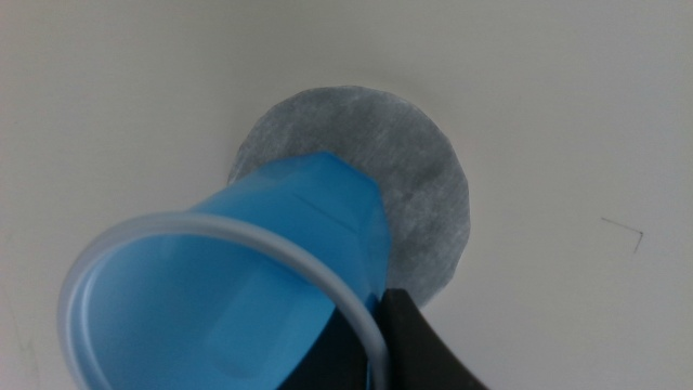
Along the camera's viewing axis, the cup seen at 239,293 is 147 millimetres out.
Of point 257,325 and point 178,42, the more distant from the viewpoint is point 178,42.
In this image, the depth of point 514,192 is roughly 165 millimetres.
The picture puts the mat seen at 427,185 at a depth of 162 millimetres.
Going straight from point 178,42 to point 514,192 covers 132 millimetres.
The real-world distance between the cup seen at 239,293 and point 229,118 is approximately 68 millimetres.
